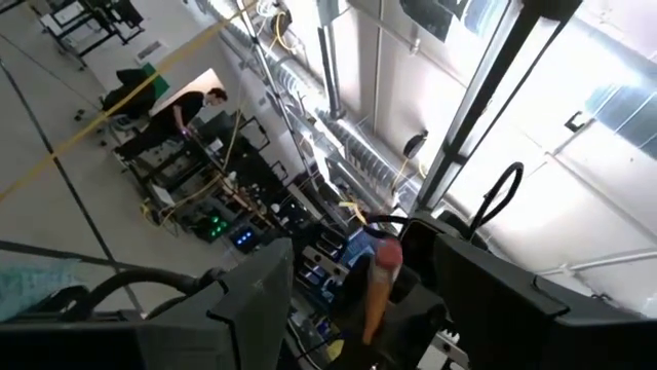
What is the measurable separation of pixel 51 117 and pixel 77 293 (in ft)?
12.459

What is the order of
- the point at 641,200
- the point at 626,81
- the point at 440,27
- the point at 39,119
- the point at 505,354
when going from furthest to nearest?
the point at 39,119 > the point at 641,200 > the point at 440,27 > the point at 626,81 > the point at 505,354

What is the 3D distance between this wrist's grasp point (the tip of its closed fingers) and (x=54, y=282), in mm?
354

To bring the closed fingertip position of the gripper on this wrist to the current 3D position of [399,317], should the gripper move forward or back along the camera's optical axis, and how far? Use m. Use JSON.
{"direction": "forward", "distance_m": 0.100}

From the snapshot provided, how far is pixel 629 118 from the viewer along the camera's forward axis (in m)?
1.598

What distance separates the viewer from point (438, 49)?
3.076 m

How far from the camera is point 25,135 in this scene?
9.153 ft

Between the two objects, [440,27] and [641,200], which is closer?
[440,27]

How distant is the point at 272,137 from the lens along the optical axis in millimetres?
5583

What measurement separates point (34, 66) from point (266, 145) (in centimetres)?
303.9

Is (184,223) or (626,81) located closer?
(626,81)

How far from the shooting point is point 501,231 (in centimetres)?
418.3

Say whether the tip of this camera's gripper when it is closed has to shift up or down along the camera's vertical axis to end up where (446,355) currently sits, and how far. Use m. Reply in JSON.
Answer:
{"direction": "down", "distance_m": 0.103}

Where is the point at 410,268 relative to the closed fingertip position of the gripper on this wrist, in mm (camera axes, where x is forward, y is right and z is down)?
(177, 58, 50)

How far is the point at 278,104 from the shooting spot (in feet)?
18.525

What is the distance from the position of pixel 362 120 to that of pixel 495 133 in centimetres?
238.6

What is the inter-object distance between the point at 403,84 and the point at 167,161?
3136 mm

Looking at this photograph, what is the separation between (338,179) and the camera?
581.8cm

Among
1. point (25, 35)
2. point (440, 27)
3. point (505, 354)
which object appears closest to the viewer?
point (505, 354)

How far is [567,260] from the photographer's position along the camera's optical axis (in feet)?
11.659

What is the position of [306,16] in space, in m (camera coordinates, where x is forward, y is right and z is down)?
(4.234, -0.313, -2.193)

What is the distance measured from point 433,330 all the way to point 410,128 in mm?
4282

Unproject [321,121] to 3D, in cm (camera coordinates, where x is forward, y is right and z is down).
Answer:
(554.0, -15.1, -110.8)

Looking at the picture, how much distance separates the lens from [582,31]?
1.616 metres

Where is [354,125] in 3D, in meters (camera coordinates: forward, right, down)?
(5.218, 0.372, -0.979)

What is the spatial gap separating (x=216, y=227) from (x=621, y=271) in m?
4.773

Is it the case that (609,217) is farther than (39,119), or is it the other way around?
(39,119)
